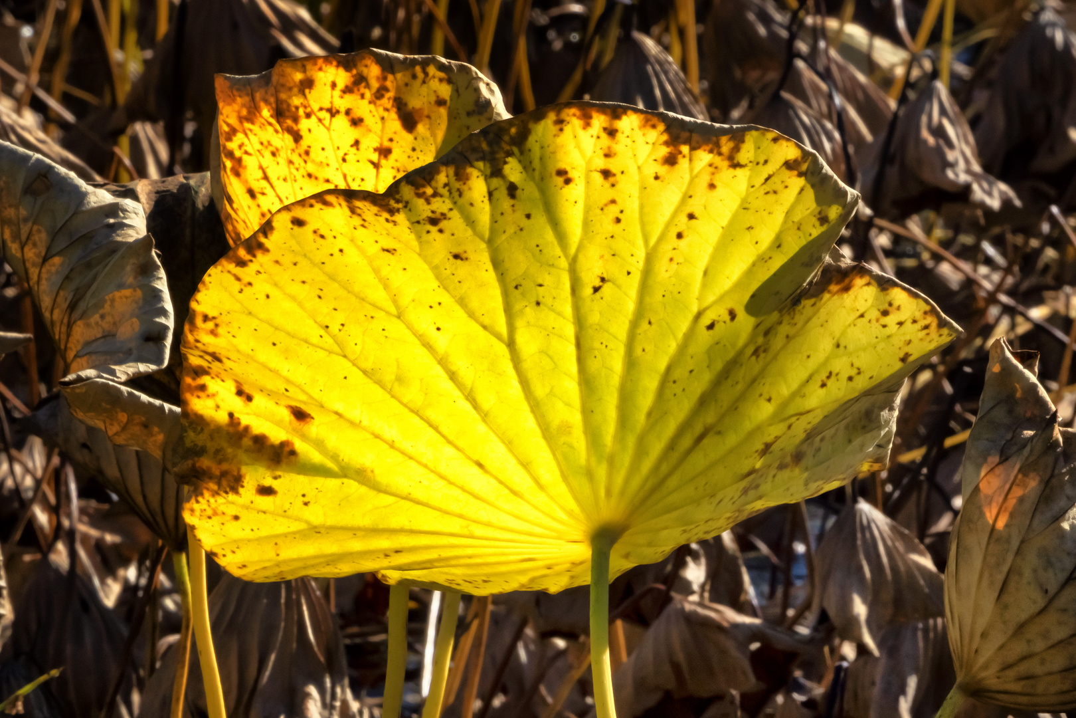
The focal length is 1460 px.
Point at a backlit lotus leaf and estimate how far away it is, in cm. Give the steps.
Position in the image: (542, 356)
Edges: (187, 431), (902, 285)
Apparent span = √((902 − 187)² + (431 − 285)²) = 730 px
Real span ≈ 40.8 cm
Depth = focal length × real span / apparent span = 1460 × 40.8 / 730 = 81.6 cm
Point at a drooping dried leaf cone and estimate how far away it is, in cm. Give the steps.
Position in the image: (874, 576)
Edges: (841, 511), (897, 622)
Apparent span = √((897 − 841)² + (622 − 511)²) = 124 px
Real span ≈ 10.8 cm
Depth = focal length × real span / apparent span = 1460 × 10.8 / 124 = 127.2 cm
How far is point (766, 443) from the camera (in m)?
0.82
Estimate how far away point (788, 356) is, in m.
0.82
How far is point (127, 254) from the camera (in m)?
0.84
